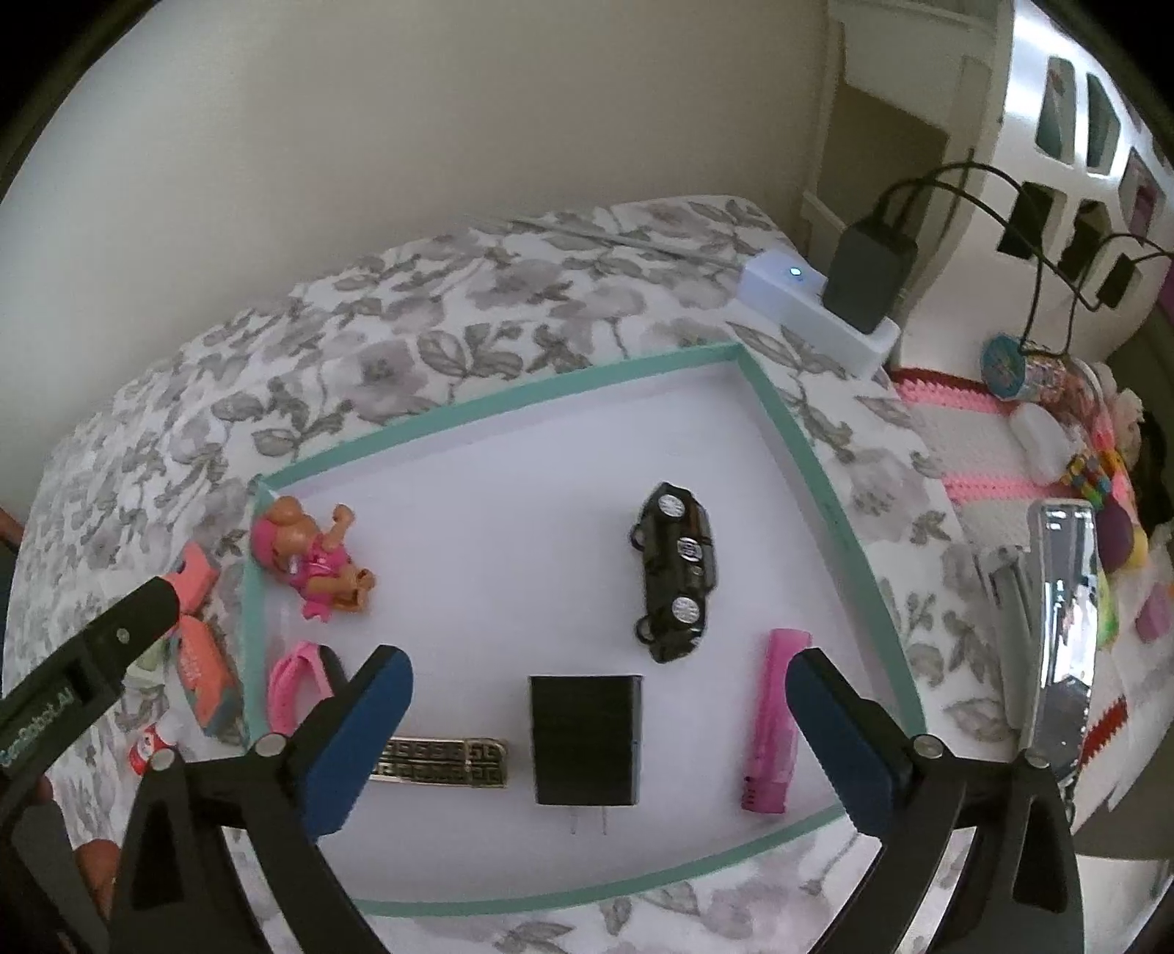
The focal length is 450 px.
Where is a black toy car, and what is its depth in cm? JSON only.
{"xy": [676, 573], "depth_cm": 17.2}
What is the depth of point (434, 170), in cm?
33.4
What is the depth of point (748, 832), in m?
0.149
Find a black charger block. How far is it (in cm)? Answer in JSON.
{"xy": [585, 738], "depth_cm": 14.8}
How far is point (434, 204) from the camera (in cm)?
36.6
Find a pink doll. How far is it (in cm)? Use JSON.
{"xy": [309, 558], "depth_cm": 18.8}
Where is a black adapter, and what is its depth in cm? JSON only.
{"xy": [871, 275], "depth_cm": 19.9}
